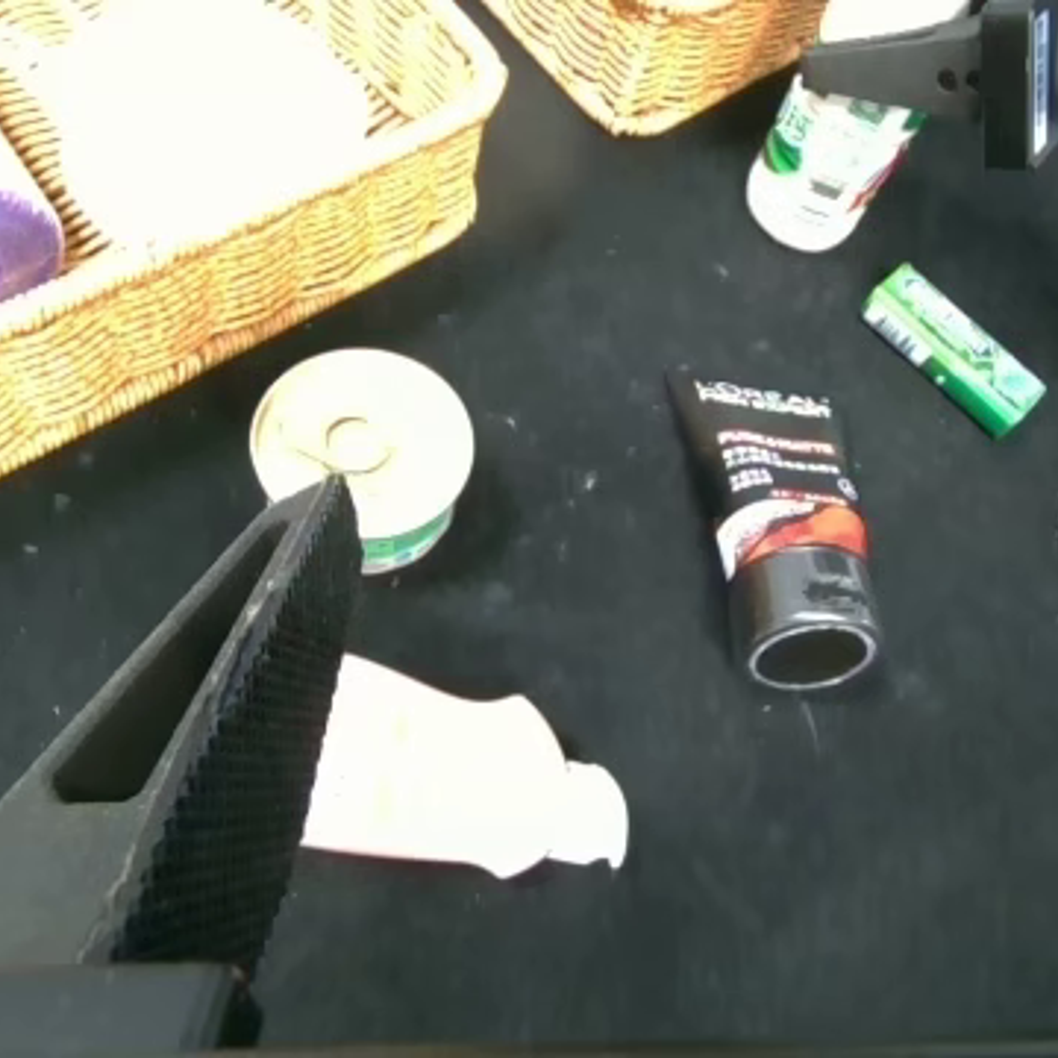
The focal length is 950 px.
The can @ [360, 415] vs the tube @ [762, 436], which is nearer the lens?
The can, it seems.
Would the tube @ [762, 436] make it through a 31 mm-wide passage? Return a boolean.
false
